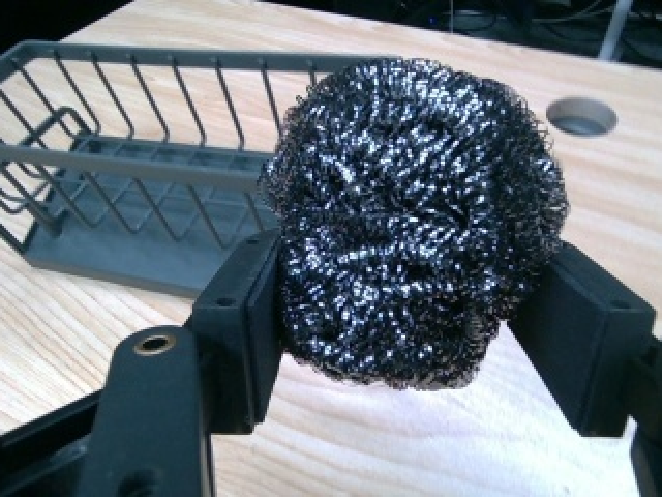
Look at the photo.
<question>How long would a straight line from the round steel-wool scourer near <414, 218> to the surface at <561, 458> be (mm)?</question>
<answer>168 mm</answer>
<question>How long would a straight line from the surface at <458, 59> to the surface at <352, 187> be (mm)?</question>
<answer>370 mm</answer>
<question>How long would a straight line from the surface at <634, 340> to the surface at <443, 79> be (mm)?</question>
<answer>52 mm</answer>
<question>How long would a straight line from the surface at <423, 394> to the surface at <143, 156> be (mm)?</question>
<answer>226 mm</answer>
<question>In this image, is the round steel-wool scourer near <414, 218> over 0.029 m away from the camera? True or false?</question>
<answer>True</answer>
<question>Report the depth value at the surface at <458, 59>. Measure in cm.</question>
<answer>38.9 cm</answer>
